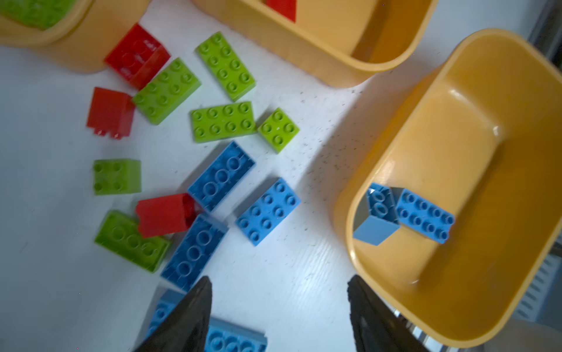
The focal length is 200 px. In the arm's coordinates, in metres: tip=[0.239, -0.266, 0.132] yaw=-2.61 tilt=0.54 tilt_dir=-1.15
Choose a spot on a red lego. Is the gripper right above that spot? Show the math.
Red lego: at (139, 55)
Spot straight below the gripper: (270, 234)
Offset right in the picture ≈ -0.129 m
Offset up in the picture ≈ 0.163 m
Picture right, in the arm's axes = (cos(yaw), sin(yaw)) = (cos(-2.61), sin(-2.61)) = (-0.862, -0.507)
Picture up, in the arm's axes = (-sin(yaw), cos(yaw)) = (0.507, -0.862)
Move = offset right × picture right + offset up × picture up = -0.129 × (-0.862, -0.507) + 0.163 × (0.507, -0.862) = (0.194, -0.075) m
Goal = tip + move = (0.239, -0.266) + (0.194, -0.075) = (0.433, -0.341) m
Distance to move = √(0.194² + (-0.075)²) = 0.208 m
Lined up (within 0.02 m)? 0.208 ≥ 0.02, so no
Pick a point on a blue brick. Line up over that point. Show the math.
Blue brick: at (260, 219)
Spot straight below the gripper: (270, 234)
Offset right in the picture ≈ -0.011 m
Offset up in the picture ≈ 0.013 m
Picture right, in the arm's axes = (cos(yaw), sin(yaw)) = (cos(-2.61), sin(-2.61)) = (-0.862, -0.507)
Picture up, in the arm's axes = (-sin(yaw), cos(yaw)) = (0.507, -0.862)
Move = offset right × picture right + offset up × picture up = -0.011 × (-0.862, -0.507) + 0.013 × (0.507, -0.862) = (0.016, -0.006) m
Goal = tip + move = (0.239, -0.266) + (0.016, -0.006) = (0.255, -0.272) m
Distance to move = √(0.016² + (-0.006)²) = 0.017 m
Already lined up (within 0.02 m)? 0.017 < 0.02, so yes
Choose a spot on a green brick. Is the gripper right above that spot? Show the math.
Green brick: at (172, 86)
Spot straight below the gripper: (270, 234)
Offset right in the picture ≈ -0.099 m
Offset up in the picture ≈ 0.139 m
Picture right, in the arm's axes = (cos(yaw), sin(yaw)) = (cos(-2.61), sin(-2.61)) = (-0.862, -0.507)
Picture up, in the arm's axes = (-sin(yaw), cos(yaw)) = (0.507, -0.862)
Move = offset right × picture right + offset up × picture up = -0.099 × (-0.862, -0.507) + 0.139 × (0.507, -0.862) = (0.156, -0.070) m
Goal = tip + move = (0.239, -0.266) + (0.156, -0.070) = (0.395, -0.336) m
Distance to move = √(0.156² + (-0.070)²) = 0.171 m
Lined up (within 0.02 m)? 0.171 ≥ 0.02, so no
